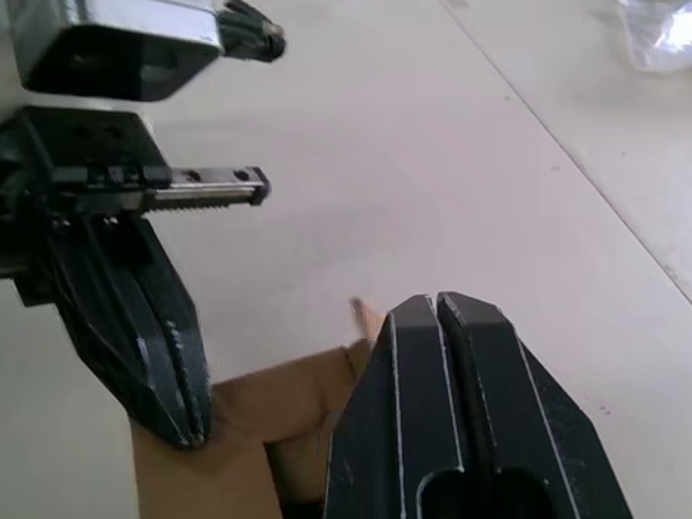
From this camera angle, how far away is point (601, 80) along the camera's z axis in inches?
15.80

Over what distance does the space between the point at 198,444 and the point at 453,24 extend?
1.348 feet

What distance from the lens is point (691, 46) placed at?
40.8 cm

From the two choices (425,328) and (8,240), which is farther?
(8,240)

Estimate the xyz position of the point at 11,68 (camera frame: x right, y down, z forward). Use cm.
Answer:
(-8.5, -4.8, 15.3)

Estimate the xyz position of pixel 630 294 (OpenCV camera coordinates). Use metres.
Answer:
(0.137, 0.017, 0.263)

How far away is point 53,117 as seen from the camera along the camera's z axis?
164mm

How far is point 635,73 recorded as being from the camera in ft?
1.34

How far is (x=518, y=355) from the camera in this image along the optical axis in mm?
72

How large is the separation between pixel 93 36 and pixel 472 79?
0.32 metres

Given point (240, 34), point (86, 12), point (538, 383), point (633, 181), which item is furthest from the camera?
point (633, 181)

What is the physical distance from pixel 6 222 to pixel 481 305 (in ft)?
0.49

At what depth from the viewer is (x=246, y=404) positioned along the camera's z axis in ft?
0.54

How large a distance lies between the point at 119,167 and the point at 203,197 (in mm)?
29

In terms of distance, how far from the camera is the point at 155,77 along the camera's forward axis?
151mm

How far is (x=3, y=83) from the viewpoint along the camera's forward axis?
155mm

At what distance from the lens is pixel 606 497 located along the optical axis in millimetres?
56

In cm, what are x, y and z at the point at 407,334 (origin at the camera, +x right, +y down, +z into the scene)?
(0.8, 1.0, 7.6)

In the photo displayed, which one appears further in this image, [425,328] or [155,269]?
[155,269]

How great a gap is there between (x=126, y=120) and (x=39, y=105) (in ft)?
0.08

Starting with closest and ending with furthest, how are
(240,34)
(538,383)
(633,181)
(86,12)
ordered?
(538,383) → (86,12) → (240,34) → (633,181)

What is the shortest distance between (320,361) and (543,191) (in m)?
0.20

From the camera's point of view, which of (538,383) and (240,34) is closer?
(538,383)
